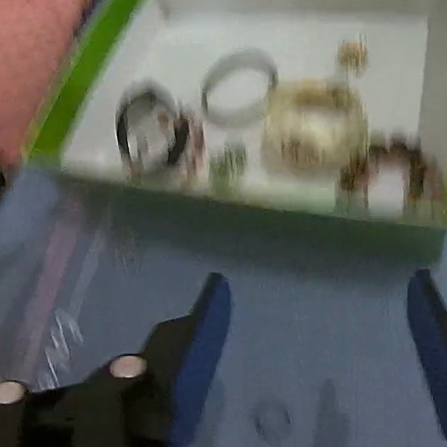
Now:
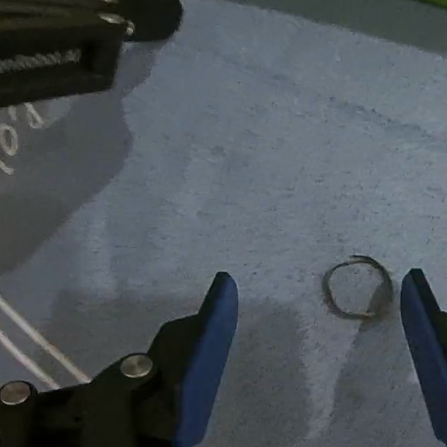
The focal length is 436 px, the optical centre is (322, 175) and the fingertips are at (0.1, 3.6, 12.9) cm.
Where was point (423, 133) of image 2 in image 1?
[310, 324]
